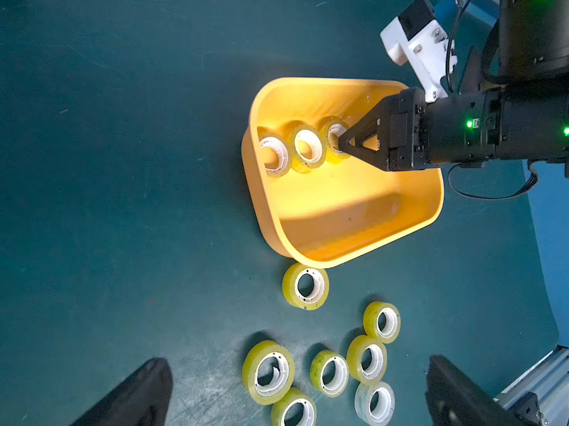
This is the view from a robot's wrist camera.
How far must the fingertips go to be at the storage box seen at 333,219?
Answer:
22 cm
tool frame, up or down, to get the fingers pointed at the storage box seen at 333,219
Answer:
down
